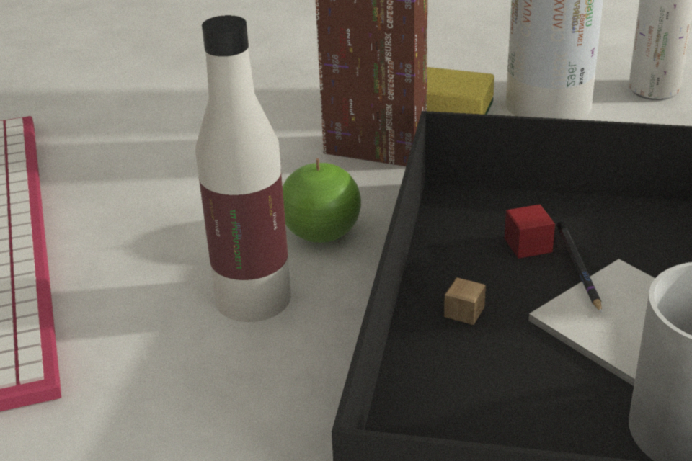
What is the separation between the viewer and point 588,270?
2.729ft

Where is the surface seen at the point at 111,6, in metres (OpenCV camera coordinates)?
(-0.306, -0.292, 1.353)

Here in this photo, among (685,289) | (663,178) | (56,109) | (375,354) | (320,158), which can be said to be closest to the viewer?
(685,289)

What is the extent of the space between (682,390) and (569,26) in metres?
0.47

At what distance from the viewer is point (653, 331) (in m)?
0.62

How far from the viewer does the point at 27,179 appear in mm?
956

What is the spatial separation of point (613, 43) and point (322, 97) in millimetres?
412

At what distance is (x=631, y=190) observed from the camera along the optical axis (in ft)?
3.01

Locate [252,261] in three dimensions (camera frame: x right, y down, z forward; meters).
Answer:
(-0.069, 0.023, 0.766)

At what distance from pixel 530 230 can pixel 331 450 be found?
0.26 metres

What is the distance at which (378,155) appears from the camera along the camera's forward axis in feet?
3.24

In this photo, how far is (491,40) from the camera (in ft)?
4.00

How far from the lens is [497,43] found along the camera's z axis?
121.3 cm

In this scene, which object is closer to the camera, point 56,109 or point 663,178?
point 663,178

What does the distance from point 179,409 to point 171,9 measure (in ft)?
2.46

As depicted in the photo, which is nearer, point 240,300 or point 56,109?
point 240,300

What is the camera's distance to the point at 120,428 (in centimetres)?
70.5

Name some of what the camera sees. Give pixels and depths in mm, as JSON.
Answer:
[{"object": "pencil", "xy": [579, 266], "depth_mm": 818}, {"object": "bottle", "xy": [241, 183], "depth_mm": 728}]
